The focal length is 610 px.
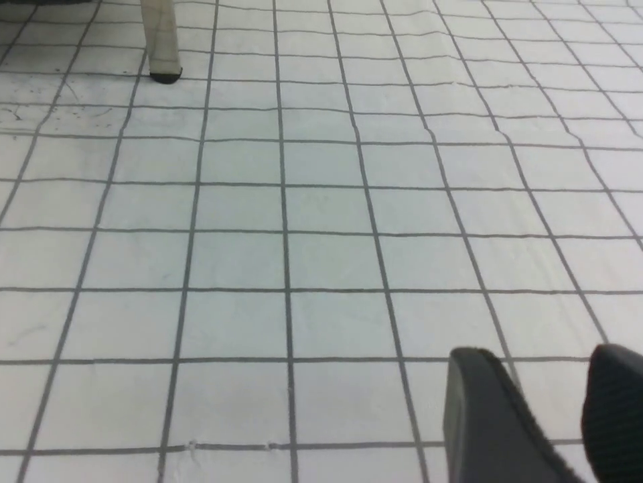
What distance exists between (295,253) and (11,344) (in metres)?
0.141

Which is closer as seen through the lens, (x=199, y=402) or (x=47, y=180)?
(x=199, y=402)

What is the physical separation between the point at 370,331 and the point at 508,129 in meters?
0.219

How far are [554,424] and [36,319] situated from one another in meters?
0.232

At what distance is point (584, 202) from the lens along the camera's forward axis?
38.0 centimetres

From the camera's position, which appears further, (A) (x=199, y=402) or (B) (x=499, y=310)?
(B) (x=499, y=310)

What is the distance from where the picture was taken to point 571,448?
25.4 centimetres

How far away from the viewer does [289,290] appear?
0.989 ft

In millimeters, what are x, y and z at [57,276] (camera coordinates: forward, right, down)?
(292, -129, 17)

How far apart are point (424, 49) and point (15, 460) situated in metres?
0.432

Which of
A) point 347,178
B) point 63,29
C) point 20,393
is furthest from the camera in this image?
point 63,29

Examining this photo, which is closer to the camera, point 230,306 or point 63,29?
point 230,306

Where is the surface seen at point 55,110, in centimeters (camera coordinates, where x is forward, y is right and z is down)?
(40.0, -17.6, -8.7)

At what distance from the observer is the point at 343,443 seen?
0.244m

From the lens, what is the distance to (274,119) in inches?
16.45

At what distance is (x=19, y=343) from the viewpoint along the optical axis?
262 mm

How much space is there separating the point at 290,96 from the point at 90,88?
14.1cm

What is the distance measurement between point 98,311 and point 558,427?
0.210 metres

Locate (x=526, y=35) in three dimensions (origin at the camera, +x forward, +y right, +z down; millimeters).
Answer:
(557, 183, -184)

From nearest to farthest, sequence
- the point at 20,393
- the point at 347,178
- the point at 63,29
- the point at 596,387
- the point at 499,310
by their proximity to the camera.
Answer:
1. the point at 596,387
2. the point at 20,393
3. the point at 499,310
4. the point at 347,178
5. the point at 63,29

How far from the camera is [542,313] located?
0.308 metres

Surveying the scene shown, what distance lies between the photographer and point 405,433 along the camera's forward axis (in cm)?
25.0

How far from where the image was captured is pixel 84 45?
0.470 metres
